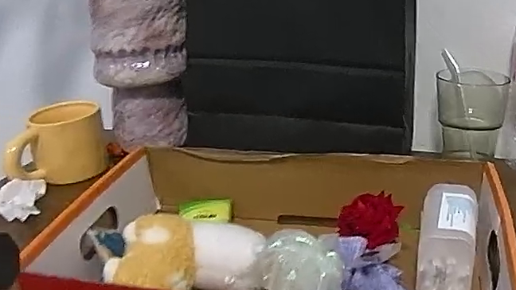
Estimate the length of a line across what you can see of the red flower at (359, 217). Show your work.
Actual span ~ 4.8 cm
Edges: (338, 214), (397, 223)
Span in the image = sqrt((397 - 338)**2 + (223 - 214)**2) = 60 px
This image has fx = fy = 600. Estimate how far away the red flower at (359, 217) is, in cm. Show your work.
Depth = focal length * actual span / span in the image = 600 * 4.8 / 60 = 48.0 cm
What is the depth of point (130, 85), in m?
0.671
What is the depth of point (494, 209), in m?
0.452
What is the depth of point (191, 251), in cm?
42.5
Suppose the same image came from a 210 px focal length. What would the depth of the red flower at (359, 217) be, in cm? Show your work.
Depth = focal length * actual span / span in the image = 210 * 4.8 / 60 = 16.8 cm
